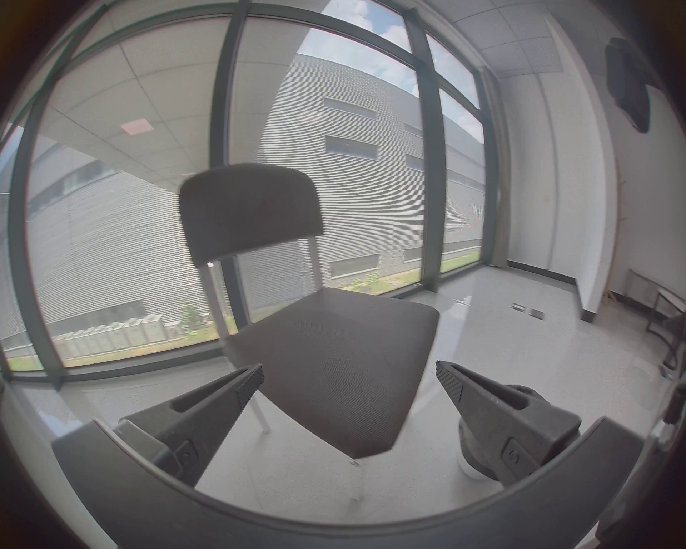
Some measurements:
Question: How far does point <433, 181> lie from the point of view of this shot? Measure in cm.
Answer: 130.2 cm

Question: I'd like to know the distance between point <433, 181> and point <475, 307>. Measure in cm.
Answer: 104.5 cm

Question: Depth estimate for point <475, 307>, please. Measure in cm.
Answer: 122.5 cm

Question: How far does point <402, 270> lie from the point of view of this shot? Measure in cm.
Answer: 147.7 cm

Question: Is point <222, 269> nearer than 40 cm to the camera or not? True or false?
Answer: false

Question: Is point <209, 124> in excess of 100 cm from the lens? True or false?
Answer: false

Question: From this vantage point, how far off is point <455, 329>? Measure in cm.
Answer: 100.8 cm

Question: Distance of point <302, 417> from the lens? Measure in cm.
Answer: 19.2 cm

